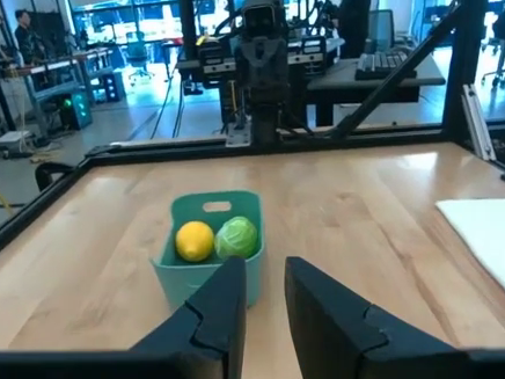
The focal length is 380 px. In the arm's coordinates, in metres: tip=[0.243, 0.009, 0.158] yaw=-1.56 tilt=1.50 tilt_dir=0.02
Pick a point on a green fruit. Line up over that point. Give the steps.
Green fruit: at (236, 235)
Where the gripper would land: below the image
Error right in the image: about -0.018 m
Error up in the image: about 0.246 m
Image right, in the arm's axes = (cos(yaw), sin(yaw)) = (cos(-1.56), sin(-1.56)) = (0.011, -1.000)
Image up, in the arm's axes = (-sin(yaw), cos(yaw)) = (1.000, 0.011)
Move = error right * image right + error up * image up = -0.018 * (0.011, -1.000) + 0.246 * (1.000, 0.011) = (0.246, 0.021) m
New position = tip + move = (0.243, 0.009) + (0.246, 0.021) = (0.489, 0.030) m
Length of the move = sqrt(0.246^2 + 0.021^2) = 0.247 m
Lined up before the move (within 0.02 m)? 0.247 >= 0.02, so no
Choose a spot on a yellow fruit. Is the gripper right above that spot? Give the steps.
Yellow fruit: at (196, 240)
Where the gripper would land: below the image
Error right in the image: about -0.061 m
Error up in the image: about 0.253 m
Image right, in the arm's axes = (cos(yaw), sin(yaw)) = (cos(-1.56), sin(-1.56)) = (0.011, -1.000)
Image up, in the arm's axes = (-sin(yaw), cos(yaw)) = (1.000, 0.011)
Move = error right * image right + error up * image up = -0.061 * (0.011, -1.000) + 0.253 * (1.000, 0.011) = (0.252, 0.064) m
New position = tip + move = (0.243, 0.009) + (0.252, 0.064) = (0.495, 0.073) m
Length of the move = sqrt(0.252^2 + 0.064^2) = 0.260 m
Lined up (within 0.02 m)? 0.260 >= 0.02, so no
